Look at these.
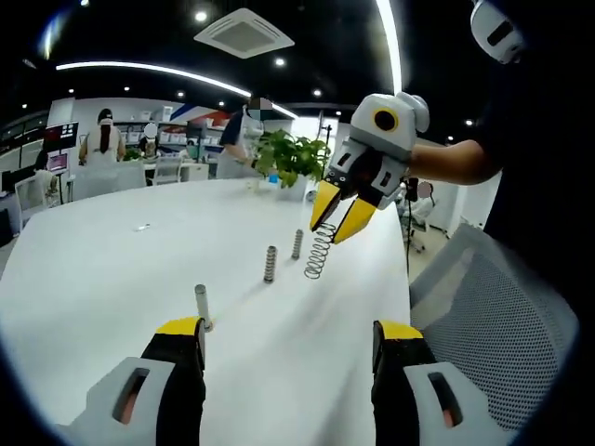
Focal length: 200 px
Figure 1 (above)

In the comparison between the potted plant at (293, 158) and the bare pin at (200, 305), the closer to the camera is the bare pin.
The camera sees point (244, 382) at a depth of thirteen centimetres.
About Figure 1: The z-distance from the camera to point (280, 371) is fifteen centimetres.
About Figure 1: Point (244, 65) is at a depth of two hundred ninety centimetres.
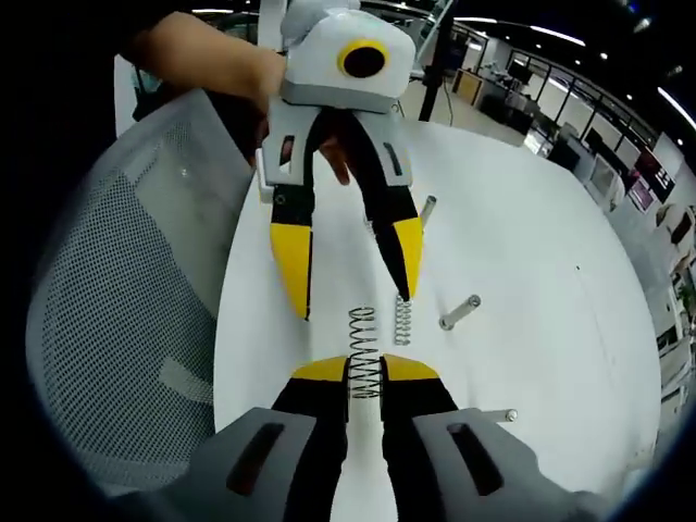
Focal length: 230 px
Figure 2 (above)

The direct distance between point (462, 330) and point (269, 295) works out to twenty centimetres.
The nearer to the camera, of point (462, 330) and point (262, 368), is point (262, 368).
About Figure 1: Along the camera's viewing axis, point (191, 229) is forty-three centimetres out.
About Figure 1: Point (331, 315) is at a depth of twenty-four centimetres.
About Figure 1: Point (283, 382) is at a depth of fourteen centimetres.
